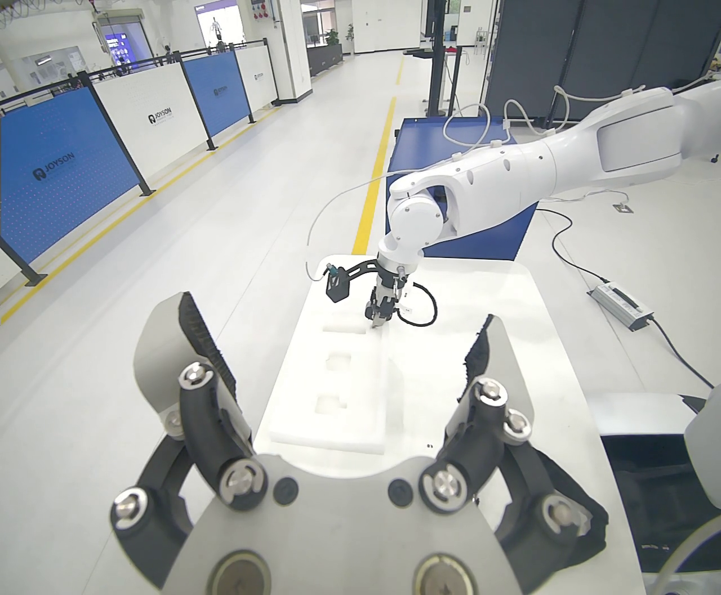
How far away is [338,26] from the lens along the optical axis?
5.834 m

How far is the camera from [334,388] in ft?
1.661

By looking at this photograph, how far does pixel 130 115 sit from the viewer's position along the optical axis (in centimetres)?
262.6

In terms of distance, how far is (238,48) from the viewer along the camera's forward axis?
14.286ft

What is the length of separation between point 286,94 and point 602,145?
668.6cm

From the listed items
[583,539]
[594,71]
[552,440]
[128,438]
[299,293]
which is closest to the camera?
[583,539]

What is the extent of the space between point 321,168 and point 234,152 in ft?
5.231

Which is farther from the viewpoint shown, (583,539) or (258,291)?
(258,291)

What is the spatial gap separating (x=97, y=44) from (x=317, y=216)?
4.831 m

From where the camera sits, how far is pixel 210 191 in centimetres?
282.1

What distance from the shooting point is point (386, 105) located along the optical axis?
464.2 centimetres

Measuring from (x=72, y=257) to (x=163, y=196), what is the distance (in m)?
1.091

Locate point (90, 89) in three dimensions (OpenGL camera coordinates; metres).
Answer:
(-2.295, 1.924, -2.172)

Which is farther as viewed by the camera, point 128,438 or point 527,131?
point 527,131

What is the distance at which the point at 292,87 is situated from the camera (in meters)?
5.249

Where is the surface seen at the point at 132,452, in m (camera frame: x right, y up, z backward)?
(-0.888, -0.624, -1.069)

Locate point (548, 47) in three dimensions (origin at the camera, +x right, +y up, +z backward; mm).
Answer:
(2379, 2983, -2829)

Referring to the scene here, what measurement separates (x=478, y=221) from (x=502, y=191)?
0.160 feet

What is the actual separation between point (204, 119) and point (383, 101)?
3166 mm

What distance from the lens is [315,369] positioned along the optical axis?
53.9 cm

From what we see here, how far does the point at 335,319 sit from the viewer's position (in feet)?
2.044

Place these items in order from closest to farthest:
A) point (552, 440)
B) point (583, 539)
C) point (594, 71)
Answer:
point (583, 539), point (552, 440), point (594, 71)

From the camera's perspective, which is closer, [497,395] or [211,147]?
[497,395]
